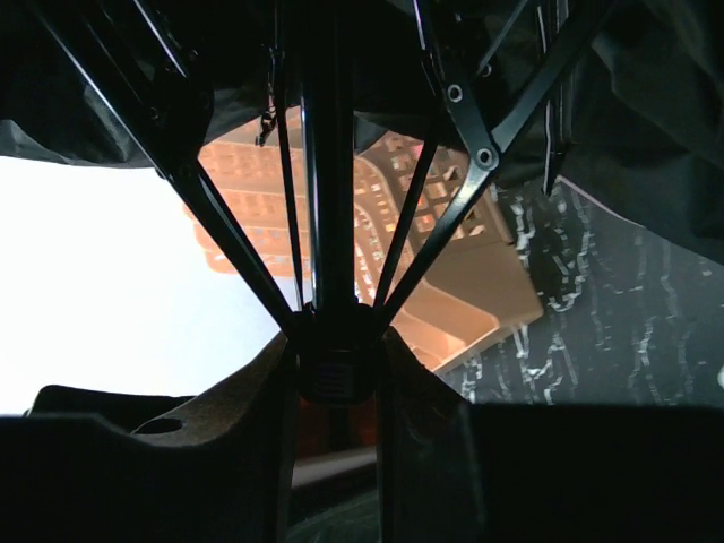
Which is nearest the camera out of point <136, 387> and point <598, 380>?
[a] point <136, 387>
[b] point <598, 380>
b
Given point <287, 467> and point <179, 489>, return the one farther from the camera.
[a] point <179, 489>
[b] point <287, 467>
b
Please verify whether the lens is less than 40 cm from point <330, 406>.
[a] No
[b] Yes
b
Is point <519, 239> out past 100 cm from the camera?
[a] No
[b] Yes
a
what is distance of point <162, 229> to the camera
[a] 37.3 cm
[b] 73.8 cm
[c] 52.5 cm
b
